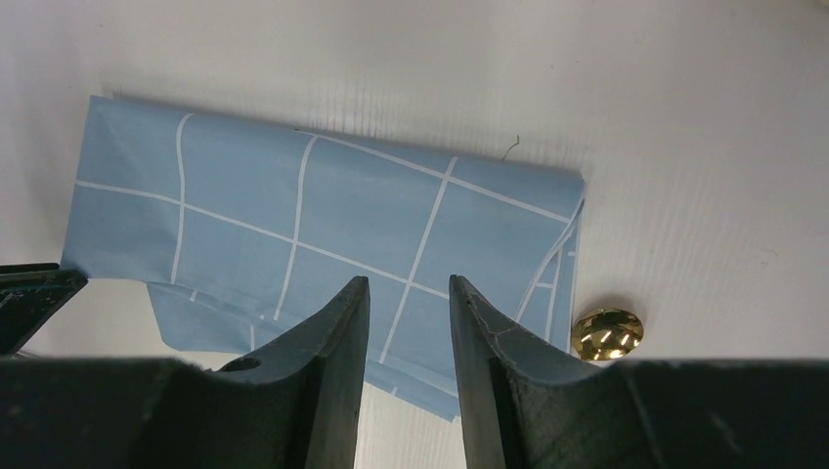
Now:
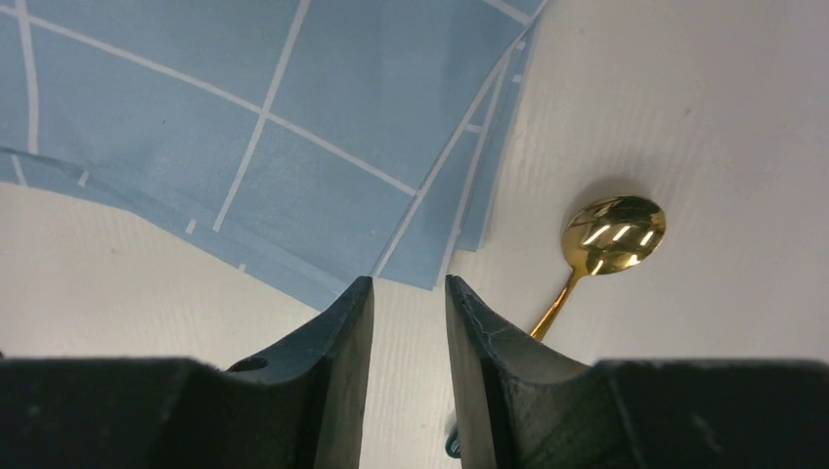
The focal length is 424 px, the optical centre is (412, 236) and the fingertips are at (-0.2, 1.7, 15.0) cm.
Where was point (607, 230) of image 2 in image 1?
[595, 334]
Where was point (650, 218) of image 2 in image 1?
[621, 326]
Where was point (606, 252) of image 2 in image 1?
[600, 350]
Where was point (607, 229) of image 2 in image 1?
[594, 334]
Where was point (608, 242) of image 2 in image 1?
[599, 343]
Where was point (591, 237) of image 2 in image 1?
[584, 338]
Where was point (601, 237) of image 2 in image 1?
[592, 339]
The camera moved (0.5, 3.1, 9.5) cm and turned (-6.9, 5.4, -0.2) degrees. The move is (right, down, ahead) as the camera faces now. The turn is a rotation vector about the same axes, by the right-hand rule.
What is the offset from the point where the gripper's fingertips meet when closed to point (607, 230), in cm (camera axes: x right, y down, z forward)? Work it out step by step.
Same point in image 1: (595, 334)
Lens distortion: small
Without the rotation = (595, 334) rotated by (6.9, -5.4, 0.2) degrees = (546, 279)
Shift in x = 546 - 607 = -61 px
Pixels from centre = 546 - 412 = 134 px
Depth = (focal length * move right - pixels from centre * move ahead) / shift = (424 * 0.5 - 134 * 9.5) / (-61) = (212 - 1273) / (-61) = -1061 / (-61) = 17.4 cm
Right of the camera = (x - centre x) * depth / focal length = (607 - 412) * 17.4 / 424 = 8.0 cm
Down from the camera = (y - centre y) * depth / focal length = (230 - 236) * 17.4 / 424 = -0.2 cm
From the fingertips = (right, down, depth) - fingertips = (8.0, -0.2, 17.4) - (-0.2, 1.7, 15.0) = (8.2, -1.9, 2.4) cm
Between the fingers? no
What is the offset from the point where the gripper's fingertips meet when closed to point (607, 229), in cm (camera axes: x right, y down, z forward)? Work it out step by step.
Same point in image 1: (594, 334)
Lens distortion: small
Without the rotation = (594, 334) rotated by (6.9, -5.4, 0.2) degrees = (545, 280)
Shift in x = 545 - 607 = -62 px
Pixels from centre = 545 - 412 = 133 px
Depth = (focal length * move right - pixels from centre * move ahead) / shift = (424 * 0.5 - 133 * 9.5) / (-62) = (212 - 1263.5) / (-62) = -1051.5 / (-62) = 17.0 cm
Right of the camera = (x - centre x) * depth / focal length = (607 - 412) * 17.0 / 424 = 7.8 cm
Down from the camera = (y - centre y) * depth / focal length = (229 - 236) * 17.0 / 424 = -0.3 cm
From the fingertips = (right, down, depth) - fingertips = (7.8, -0.3, 17.0) - (-0.2, 1.7, 15.0) = (8.0, -2.0, 2.0) cm
Between the fingers? no
